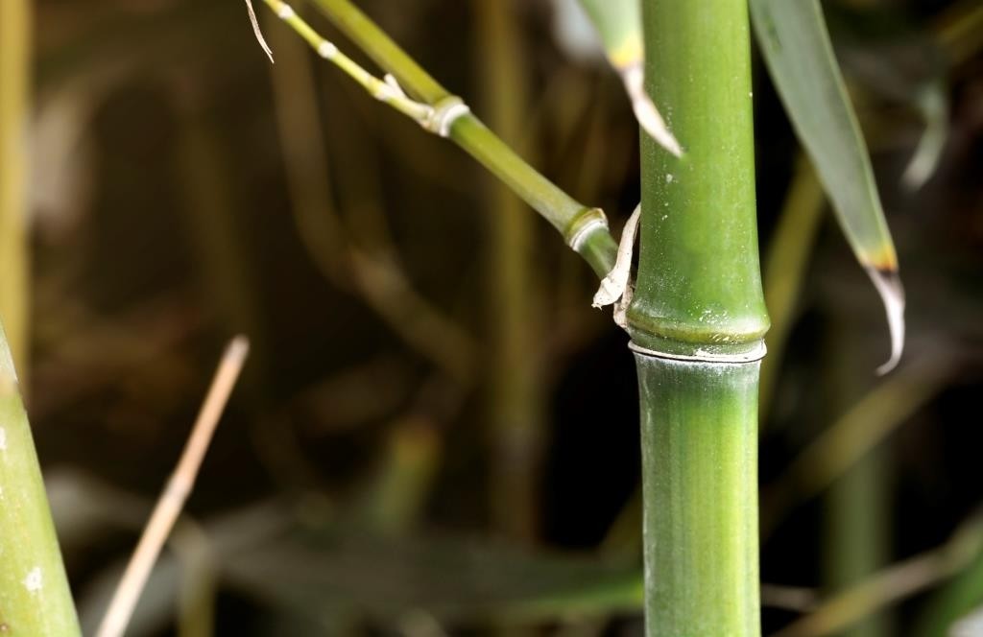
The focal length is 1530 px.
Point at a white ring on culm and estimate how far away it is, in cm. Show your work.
Position in the image: (705, 355)
Endpoints: (628, 348), (764, 357)
Size in the image = sqrt((764 - 628)**2 + (357 - 348)**2) = 136 px
Physical size ~ 2.5 cm
Depth = focal length * physical size / size in the image = 1530 * 2.5 / 136 = 28.1 cm
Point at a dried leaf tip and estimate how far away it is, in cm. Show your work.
Position in the image: (892, 311)
Endpoints: (887, 271), (897, 365)
Size in the image = sqrt((897 - 887)**2 + (365 - 271)**2) = 95 px
Physical size ~ 1.9 cm
Depth = focal length * physical size / size in the image = 1530 * 1.9 / 95 = 30.6 cm
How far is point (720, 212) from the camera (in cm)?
26.5
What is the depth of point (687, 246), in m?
0.267
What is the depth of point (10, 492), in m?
0.276
